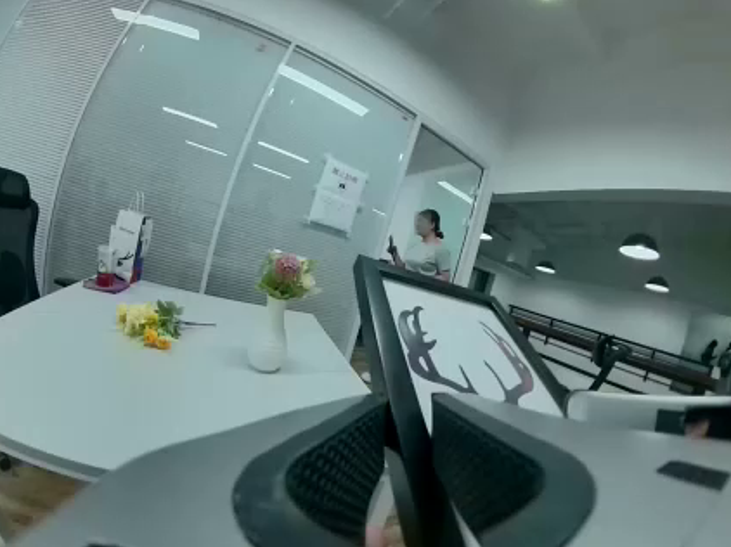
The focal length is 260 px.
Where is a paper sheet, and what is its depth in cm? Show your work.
Position in the image: (342, 194)
Opposite edges: (328, 226), (348, 167)
Size in the image = sqrt((348 - 328)^2 + (226 - 167)^2) = 62 px
Actual size: about 46.0 cm
Distance from the camera = focal length * actual size / size in the image = 260 * 46.0 / 62 = 192.9 cm
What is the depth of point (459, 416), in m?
0.084
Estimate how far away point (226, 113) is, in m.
1.329
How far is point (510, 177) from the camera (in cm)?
254.6
